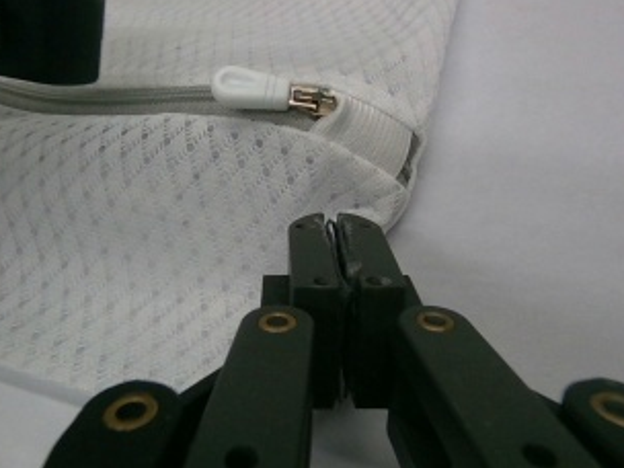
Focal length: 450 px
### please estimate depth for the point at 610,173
Approx. 4.5 inches

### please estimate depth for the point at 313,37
Approx. 5.9 inches

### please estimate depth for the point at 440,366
Approx. 2.4 inches

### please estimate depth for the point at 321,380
Approx. 3.1 inches

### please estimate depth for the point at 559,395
Approx. 3.5 inches

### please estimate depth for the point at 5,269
Approx. 4.6 inches

